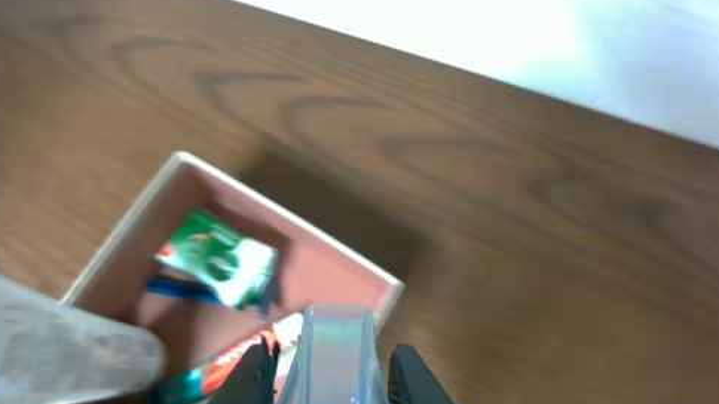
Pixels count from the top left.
Operator: Now find how far the surface at <568, 143> is from the surface at <174, 173>. Measure in inches.
Robot: 13.5 inches
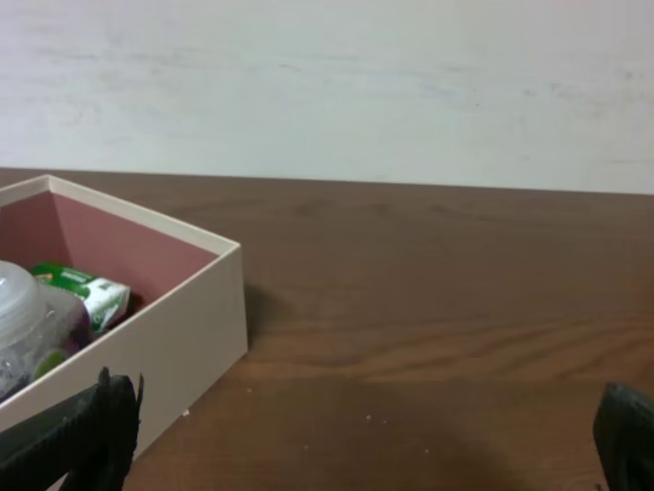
Operator: Now find how far the surface at <634, 129> is from the surface at <634, 307>. Measure in inches.
Robot: 12.2 inches
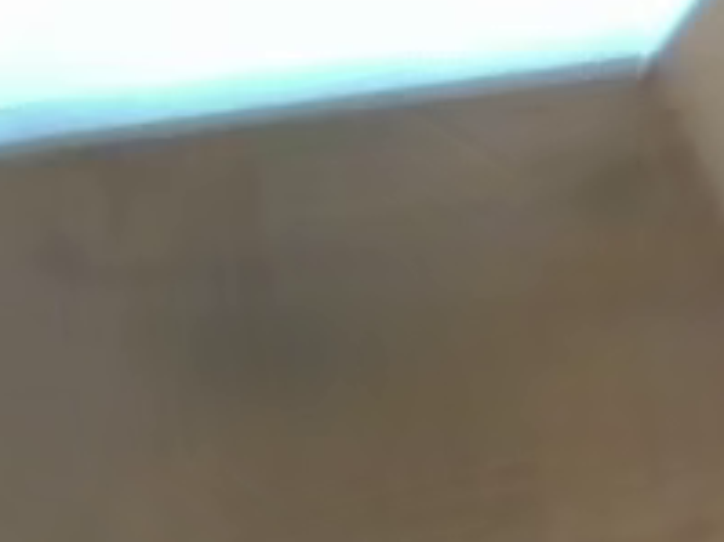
Operator: Now find how far the surface at <216, 383> is from the surface at <583, 445>. Measure in inches.
Robot: 7.5 inches
